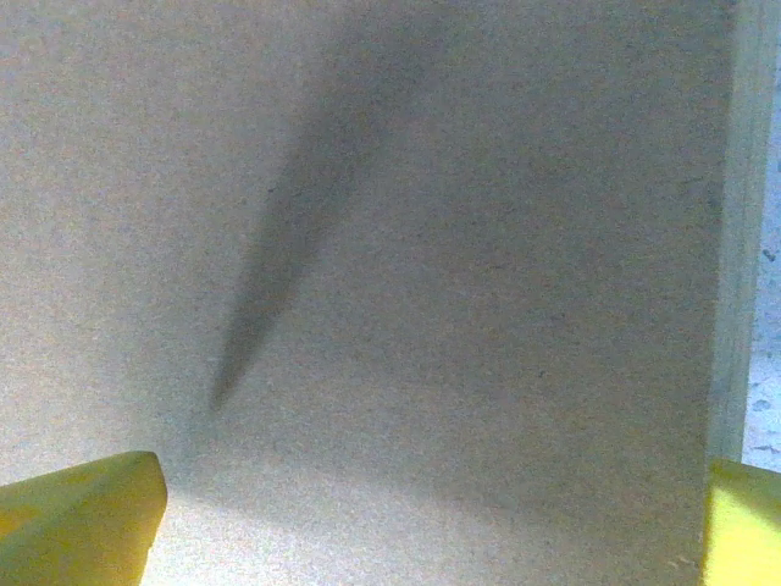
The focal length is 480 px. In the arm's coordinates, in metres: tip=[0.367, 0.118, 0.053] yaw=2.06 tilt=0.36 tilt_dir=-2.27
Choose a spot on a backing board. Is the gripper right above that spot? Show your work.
Backing board: pixel (402, 244)
Going straight down, the gripper lands at: (403, 459)
Error right in the picture ≈ 0.000 m
Error up in the picture ≈ 0.044 m
Picture right, in the arm's axes = (cos(yaw), sin(yaw)) = (cos(2.06), sin(2.06)) = (-0.470, 0.883)
Picture up, in the arm's axes = (-sin(yaw), cos(yaw)) = (-0.883, -0.470)
Move = error right * picture right + error up * picture up = 0.000 * (-0.470, 0.883) + 0.044 * (-0.883, -0.470) = (-0.039, -0.021) m
New position = tip + move = (0.367, 0.118) + (-0.039, -0.021) = (0.328, 0.097) m
Distance to move = sqrt((-0.039)^2 + (-0.021)^2) = 0.044 m
Lined up (within 0.02 m)? 0.044 >= 0.02, so no
